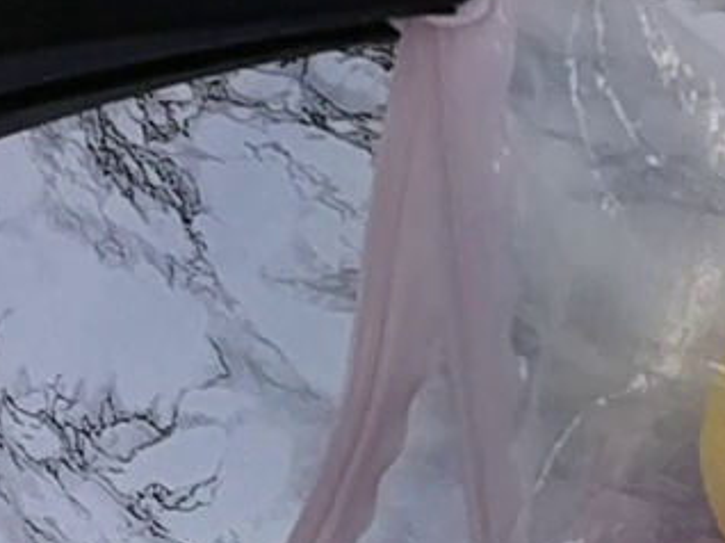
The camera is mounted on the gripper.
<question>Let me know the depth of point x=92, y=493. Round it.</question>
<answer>0.26 m.</answer>
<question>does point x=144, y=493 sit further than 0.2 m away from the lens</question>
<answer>Yes.</answer>
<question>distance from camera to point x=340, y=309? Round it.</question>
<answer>0.26 m.</answer>
